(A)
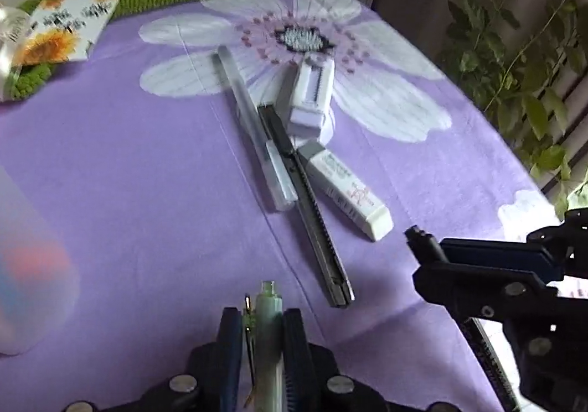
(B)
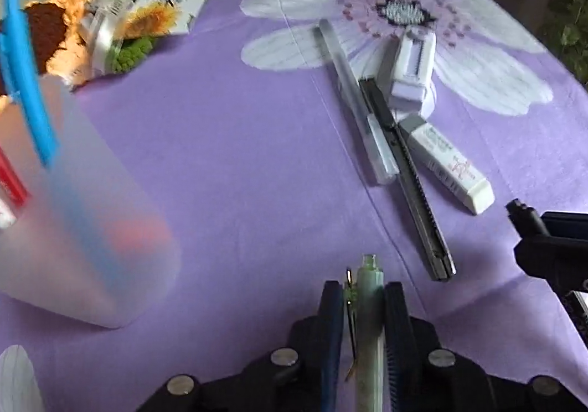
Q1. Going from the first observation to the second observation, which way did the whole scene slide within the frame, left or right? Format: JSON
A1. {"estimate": "right"}

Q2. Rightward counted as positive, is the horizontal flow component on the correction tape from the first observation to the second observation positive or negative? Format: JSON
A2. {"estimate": "positive"}

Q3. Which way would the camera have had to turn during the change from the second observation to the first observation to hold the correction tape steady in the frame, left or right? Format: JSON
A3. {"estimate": "left"}

